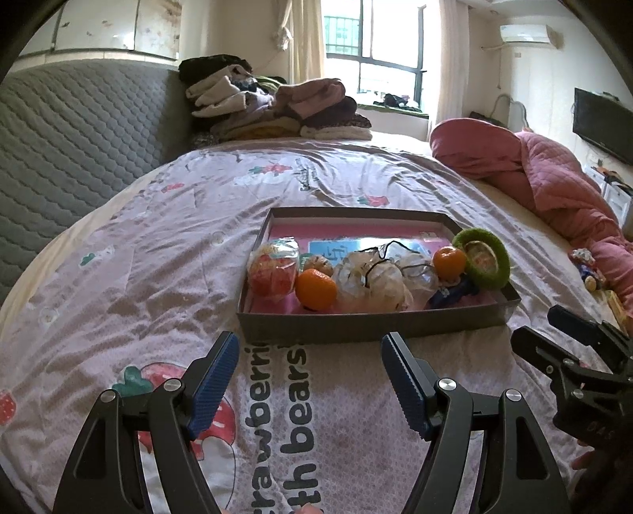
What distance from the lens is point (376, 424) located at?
0.149 metres

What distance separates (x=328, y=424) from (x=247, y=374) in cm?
7.7

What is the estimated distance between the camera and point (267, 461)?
127 millimetres

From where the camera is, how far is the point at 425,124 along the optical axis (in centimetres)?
241.6

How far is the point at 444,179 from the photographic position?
0.627 m

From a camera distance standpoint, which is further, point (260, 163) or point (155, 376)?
point (260, 163)

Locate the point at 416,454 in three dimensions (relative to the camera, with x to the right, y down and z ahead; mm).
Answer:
(75, 133, 127)

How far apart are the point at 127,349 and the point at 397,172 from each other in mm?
700

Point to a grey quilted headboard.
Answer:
(79, 131)

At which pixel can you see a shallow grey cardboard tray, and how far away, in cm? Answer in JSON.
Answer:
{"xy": [372, 324], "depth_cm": 19.9}

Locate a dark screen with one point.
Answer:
(601, 122)

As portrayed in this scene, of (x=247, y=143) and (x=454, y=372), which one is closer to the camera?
(x=454, y=372)

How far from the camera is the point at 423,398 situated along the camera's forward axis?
0.068 meters

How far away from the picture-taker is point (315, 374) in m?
0.186

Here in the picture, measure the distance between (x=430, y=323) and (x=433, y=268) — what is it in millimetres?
63

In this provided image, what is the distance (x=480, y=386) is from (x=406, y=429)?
84mm

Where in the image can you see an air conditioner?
(524, 33)

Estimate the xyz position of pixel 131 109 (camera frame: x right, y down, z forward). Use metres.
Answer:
(-0.711, -0.635, 0.597)

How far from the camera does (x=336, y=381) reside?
0.593 feet

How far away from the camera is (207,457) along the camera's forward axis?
0.398 ft

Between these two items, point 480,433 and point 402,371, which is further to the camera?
point 480,433

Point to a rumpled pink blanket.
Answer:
(554, 178)

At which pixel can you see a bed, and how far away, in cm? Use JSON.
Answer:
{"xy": [158, 257], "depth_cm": 30.2}
